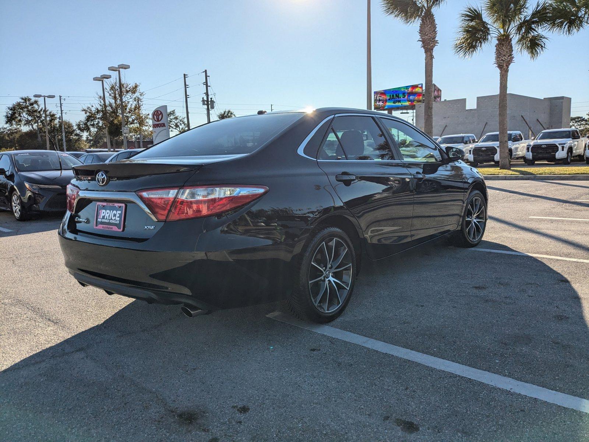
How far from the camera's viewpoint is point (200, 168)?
2.91m

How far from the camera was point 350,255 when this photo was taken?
3803 millimetres

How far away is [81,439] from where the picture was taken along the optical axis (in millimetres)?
2258

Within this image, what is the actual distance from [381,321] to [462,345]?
2.16 feet

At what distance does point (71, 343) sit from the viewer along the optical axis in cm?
336

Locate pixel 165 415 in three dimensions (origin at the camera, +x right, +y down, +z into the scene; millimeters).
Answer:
(-656, 989, 2447)

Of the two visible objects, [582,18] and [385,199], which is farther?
[582,18]

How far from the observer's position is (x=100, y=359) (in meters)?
3.09

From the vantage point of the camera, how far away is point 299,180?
3318 mm

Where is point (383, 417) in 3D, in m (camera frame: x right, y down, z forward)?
(0.44, 0.98, 2.38)

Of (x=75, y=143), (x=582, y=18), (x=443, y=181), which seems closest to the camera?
(x=443, y=181)

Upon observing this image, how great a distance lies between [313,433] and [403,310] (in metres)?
1.80

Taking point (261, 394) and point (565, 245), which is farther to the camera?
point (565, 245)

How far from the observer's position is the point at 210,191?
2.85 metres

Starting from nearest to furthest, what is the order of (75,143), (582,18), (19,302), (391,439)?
(391,439) < (19,302) < (582,18) < (75,143)

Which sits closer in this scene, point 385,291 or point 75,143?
point 385,291

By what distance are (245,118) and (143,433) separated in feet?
8.97

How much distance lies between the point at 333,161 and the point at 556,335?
198 cm

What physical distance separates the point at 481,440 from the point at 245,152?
85.5 inches

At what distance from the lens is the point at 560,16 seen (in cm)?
1975

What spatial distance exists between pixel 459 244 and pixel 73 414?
4.79 m

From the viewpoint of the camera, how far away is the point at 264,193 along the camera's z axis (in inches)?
120

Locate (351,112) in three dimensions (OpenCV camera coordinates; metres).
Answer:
(0.50, -0.95, 4.21)
